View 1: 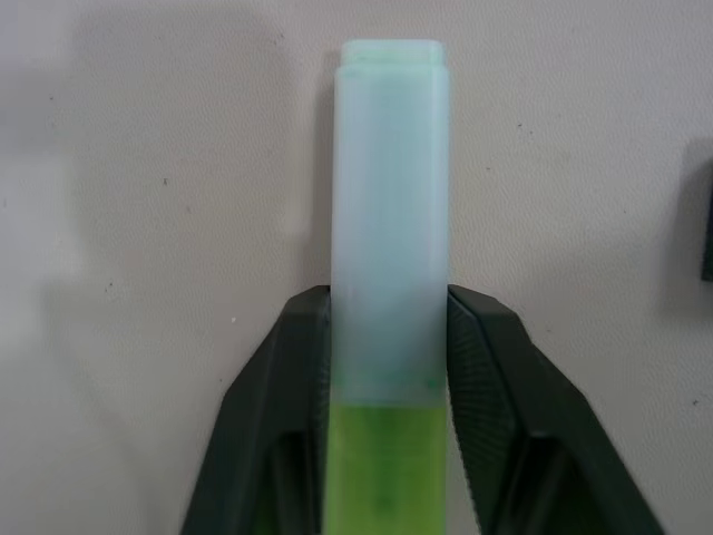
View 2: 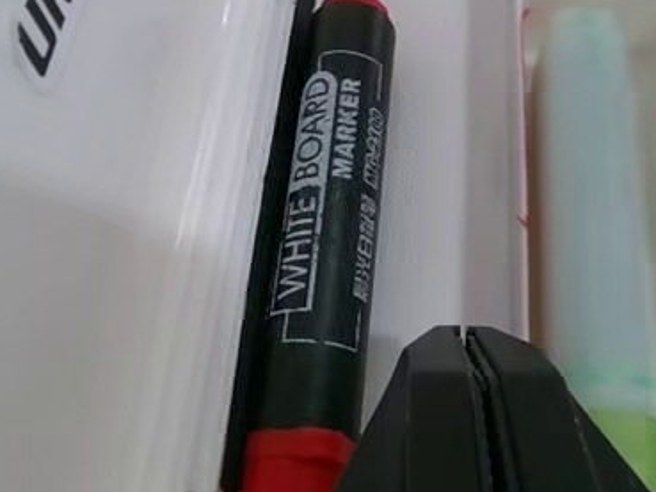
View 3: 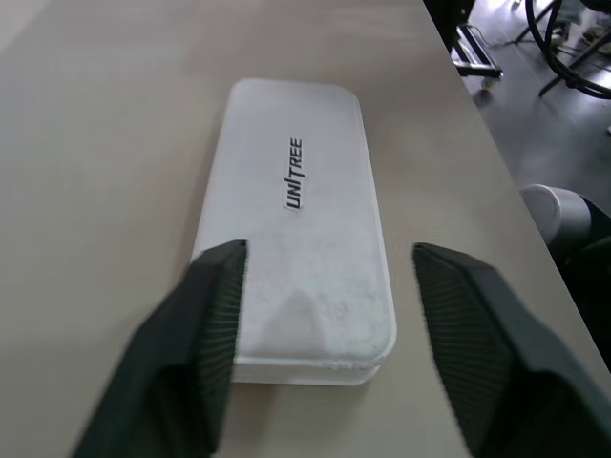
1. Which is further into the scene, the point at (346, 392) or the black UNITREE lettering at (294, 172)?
the black UNITREE lettering at (294, 172)
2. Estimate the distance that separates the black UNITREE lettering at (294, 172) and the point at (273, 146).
approximately 2.2 cm
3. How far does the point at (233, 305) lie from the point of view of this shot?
approximately 8.3 cm
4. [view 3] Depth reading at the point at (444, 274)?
approximately 8.2 cm
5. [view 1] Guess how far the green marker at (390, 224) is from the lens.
approximately 9.4 cm
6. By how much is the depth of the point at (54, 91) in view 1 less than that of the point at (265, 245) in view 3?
4.4 cm
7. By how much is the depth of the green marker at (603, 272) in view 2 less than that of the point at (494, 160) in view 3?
14.3 cm
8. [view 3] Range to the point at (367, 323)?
approximately 13.7 cm
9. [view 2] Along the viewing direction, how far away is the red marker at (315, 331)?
approximately 11.3 cm
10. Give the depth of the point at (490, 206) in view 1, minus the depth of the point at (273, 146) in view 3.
-9.8 cm
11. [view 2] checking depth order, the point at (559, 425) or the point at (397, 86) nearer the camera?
the point at (559, 425)
